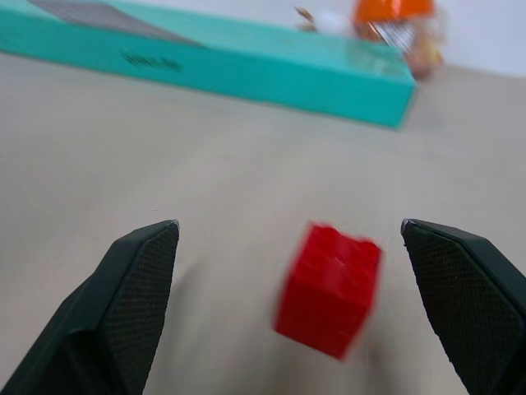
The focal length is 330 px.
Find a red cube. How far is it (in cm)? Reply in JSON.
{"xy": [329, 288], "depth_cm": 10.1}
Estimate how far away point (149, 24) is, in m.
0.327
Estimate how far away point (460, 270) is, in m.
0.073
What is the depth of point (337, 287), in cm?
10.2
